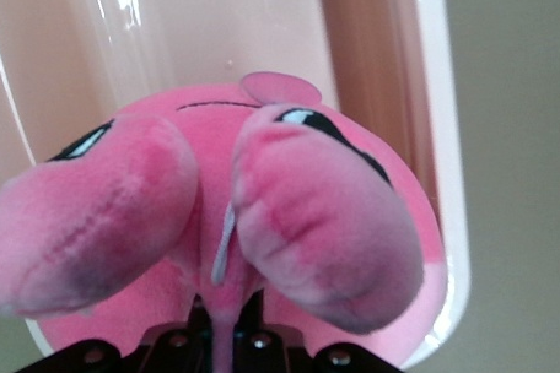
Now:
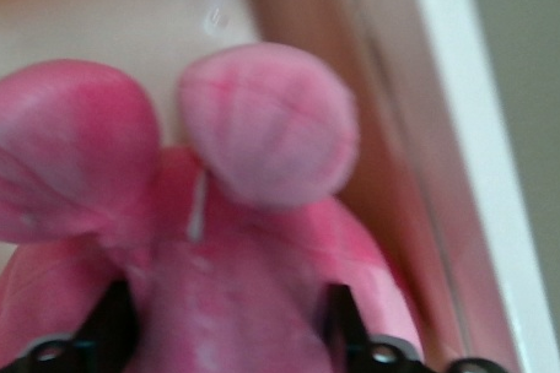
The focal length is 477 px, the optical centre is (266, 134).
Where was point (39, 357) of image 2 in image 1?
on the gripper
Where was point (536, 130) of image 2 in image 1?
[507, 27]
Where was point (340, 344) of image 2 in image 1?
on the gripper
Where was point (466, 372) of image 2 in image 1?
on the gripper
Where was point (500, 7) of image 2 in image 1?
out of view
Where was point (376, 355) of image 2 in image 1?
on the gripper
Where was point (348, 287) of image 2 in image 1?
on the gripper
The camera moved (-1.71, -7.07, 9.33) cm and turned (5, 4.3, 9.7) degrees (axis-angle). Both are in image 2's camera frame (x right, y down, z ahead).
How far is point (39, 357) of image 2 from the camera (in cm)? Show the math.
In image 1: it moves with the camera, so can't triangulate
Depth ≈ 11.1 cm
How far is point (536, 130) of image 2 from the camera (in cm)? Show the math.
In image 1: (507, 27)
Lens distortion: small
With the camera's turn undone = (507, 27) rotated by (-5, -4.3, -9.7) degrees = (443, 39)
Parallax in x = 443 - 536 = -93 px
Pixels from centre = 443 - 266 = 177 px
Depth = (focal length · move right - pixels from centre · move ahead) / parallax = (477 · (-1.71) - 177 · 9.33) / (-93) = (-815.67 - 1651.41) / (-93) = -2467.08 / (-93) = 26.5 cm
